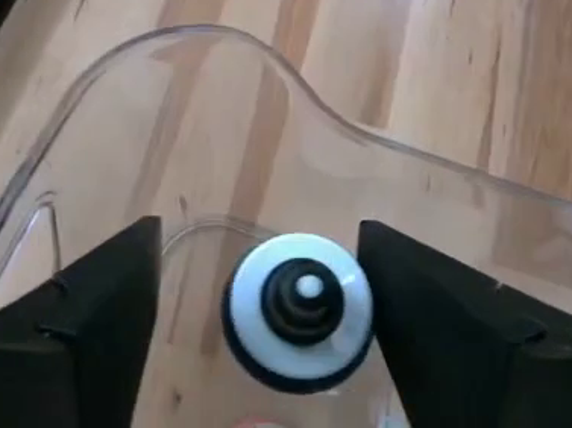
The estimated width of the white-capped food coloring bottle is 2.9 cm.
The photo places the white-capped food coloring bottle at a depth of 9.2 cm.
